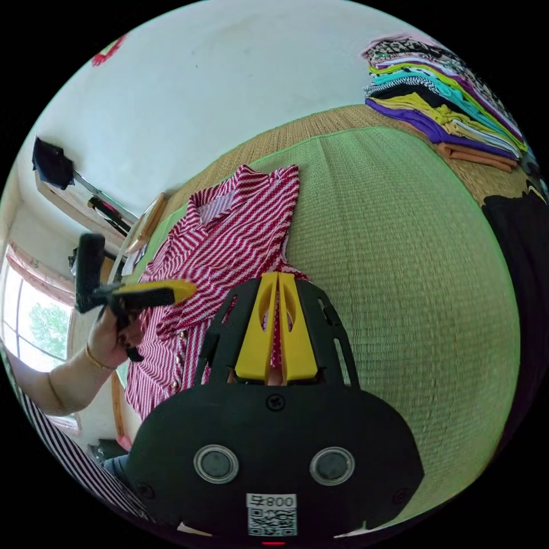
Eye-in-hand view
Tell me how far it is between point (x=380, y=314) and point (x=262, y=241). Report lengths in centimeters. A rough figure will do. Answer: 21 centimeters
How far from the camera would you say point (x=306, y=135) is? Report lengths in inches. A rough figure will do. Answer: 15 inches
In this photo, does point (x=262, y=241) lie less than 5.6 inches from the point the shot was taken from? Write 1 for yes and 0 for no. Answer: 0
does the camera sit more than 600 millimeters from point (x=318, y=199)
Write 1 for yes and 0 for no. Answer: 0
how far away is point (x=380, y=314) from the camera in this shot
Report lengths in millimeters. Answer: 142 millimeters
